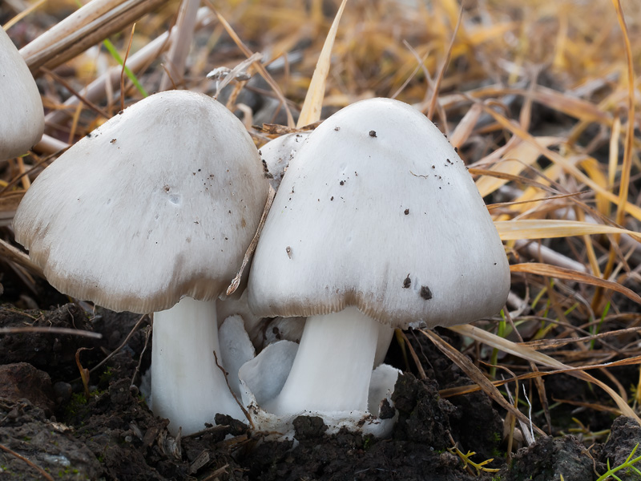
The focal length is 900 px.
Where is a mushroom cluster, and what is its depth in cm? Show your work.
Pixel: (310, 251)
Edges: (14, 223), (506, 279)
Apparent size = sqrt((506 - 14)^2 + (279 - 223)^2) = 495 px
True size: about 13.9 cm
Distance = focal length * true size / apparent size = 900 * 13.9 / 495 = 25.3 cm
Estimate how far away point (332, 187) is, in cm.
25.2
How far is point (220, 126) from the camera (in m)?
0.261
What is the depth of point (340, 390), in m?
0.276
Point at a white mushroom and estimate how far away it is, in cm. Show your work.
Pixel: (155, 232)
Edges: (136, 105), (184, 432)
Apparent size = sqrt((184 - 136)^2 + (432 - 105)^2) = 331 px
True size: about 9.2 cm
Distance = focal length * true size / apparent size = 900 * 9.2 / 331 = 25.0 cm
